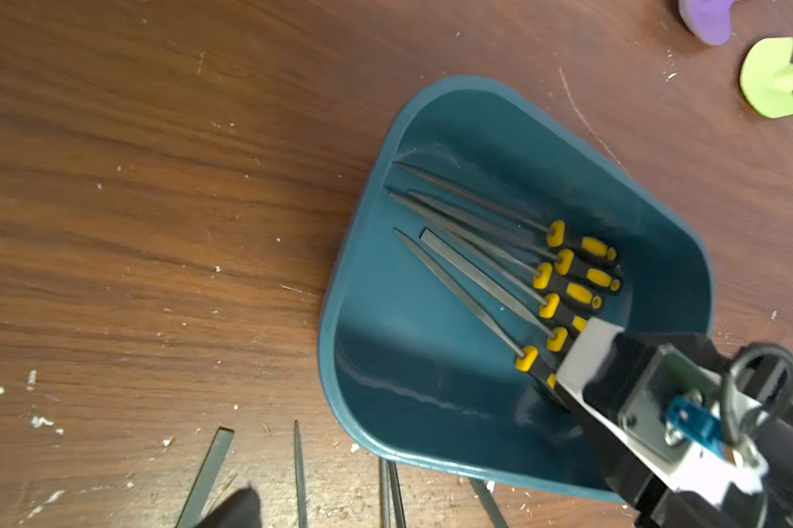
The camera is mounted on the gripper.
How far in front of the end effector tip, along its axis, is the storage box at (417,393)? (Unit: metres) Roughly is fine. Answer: 0.13 m
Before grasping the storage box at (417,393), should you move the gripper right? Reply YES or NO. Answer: NO
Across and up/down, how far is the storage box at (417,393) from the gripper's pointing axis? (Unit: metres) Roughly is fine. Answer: 0.02 m to the left; 0.09 m down
